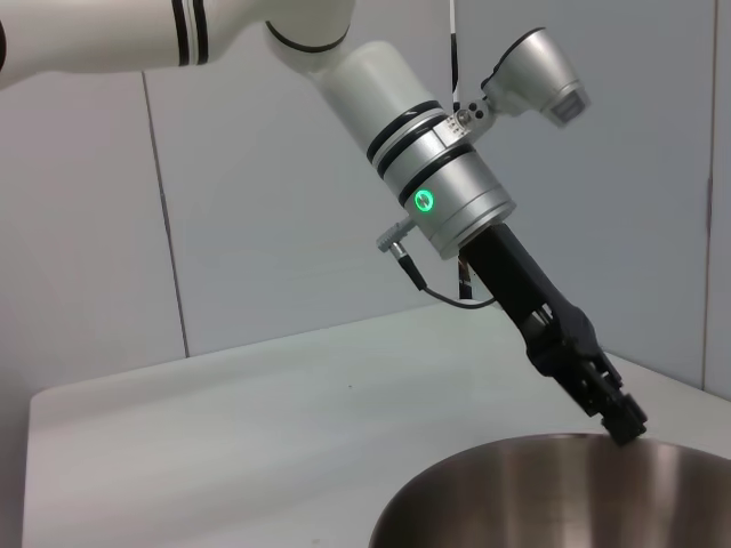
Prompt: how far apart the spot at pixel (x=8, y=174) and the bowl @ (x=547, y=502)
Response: Around 25.6 inches

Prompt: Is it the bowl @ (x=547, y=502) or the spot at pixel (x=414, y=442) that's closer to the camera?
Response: The bowl @ (x=547, y=502)

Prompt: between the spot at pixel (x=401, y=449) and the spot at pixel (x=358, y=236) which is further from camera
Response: The spot at pixel (x=358, y=236)

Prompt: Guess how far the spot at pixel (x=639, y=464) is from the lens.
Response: Around 16.0 inches

